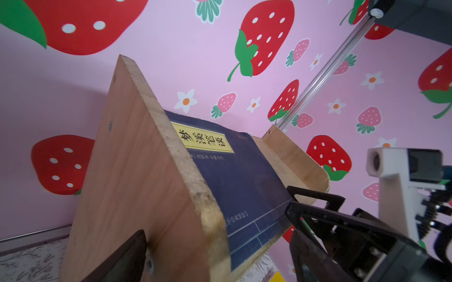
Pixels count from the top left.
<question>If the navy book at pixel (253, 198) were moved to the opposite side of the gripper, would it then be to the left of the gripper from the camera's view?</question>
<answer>Yes.</answer>
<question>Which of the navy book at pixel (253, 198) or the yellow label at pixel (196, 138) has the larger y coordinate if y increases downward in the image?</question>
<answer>The navy book.</answer>
